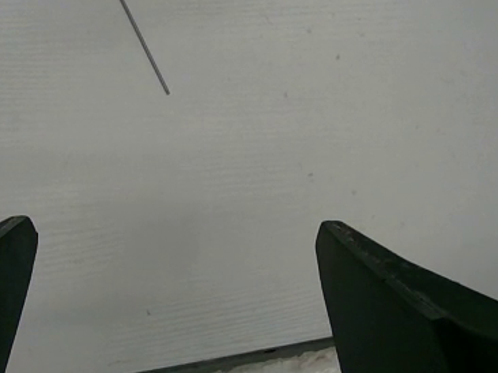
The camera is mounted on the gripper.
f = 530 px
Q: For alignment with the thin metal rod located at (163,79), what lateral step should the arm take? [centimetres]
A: 1.3 left
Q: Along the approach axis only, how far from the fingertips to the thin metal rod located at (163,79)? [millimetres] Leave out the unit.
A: 140
